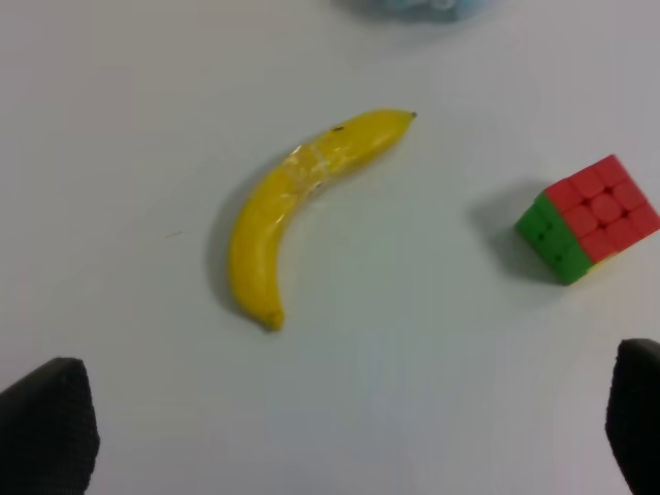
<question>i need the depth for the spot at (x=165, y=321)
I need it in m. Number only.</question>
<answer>0.410</answer>
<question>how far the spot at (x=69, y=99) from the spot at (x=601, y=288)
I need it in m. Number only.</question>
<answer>0.392</answer>
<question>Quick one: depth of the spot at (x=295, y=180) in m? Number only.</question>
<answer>0.413</answer>
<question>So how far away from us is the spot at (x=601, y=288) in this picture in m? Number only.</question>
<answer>0.435</answer>
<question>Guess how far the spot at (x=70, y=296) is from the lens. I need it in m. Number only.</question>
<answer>0.410</answer>
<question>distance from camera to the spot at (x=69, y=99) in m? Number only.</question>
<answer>0.445</answer>
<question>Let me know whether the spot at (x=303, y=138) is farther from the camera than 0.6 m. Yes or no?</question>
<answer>No.</answer>
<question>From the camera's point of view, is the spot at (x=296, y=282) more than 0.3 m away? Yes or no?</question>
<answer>Yes.</answer>
